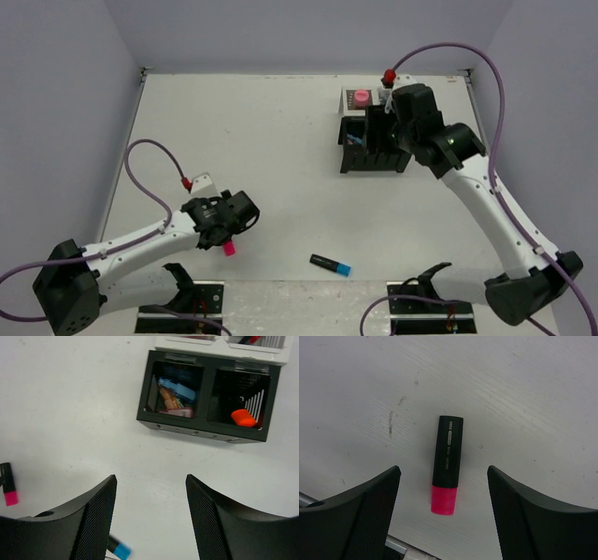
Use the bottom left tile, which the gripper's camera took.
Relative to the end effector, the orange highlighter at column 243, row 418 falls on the right.
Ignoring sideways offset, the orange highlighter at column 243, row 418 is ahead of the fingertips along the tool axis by 13.2 cm.
